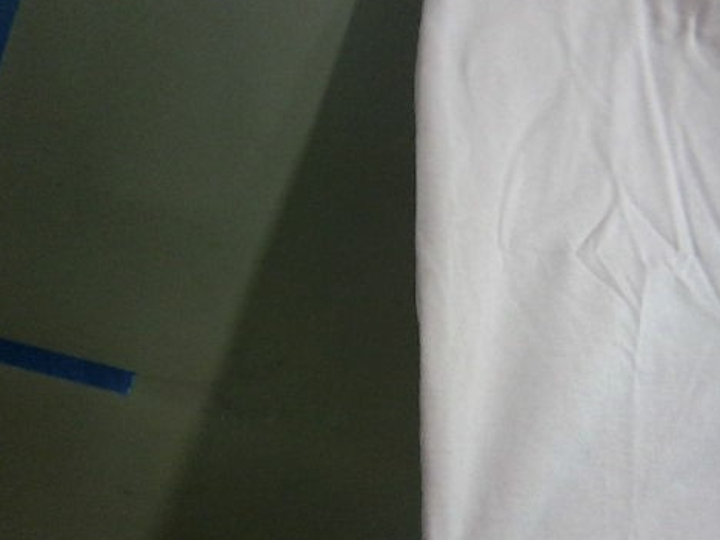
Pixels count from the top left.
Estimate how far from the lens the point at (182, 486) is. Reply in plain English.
The range from the camera to the point at (182, 486) is 29.6 cm.
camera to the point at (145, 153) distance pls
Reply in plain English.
The distance between the lens and the point at (145, 153) is 29.8 cm.
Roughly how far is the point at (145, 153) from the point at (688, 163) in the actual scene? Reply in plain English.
Straight-line distance, the point at (145, 153) to the point at (688, 163): 22.0 cm.
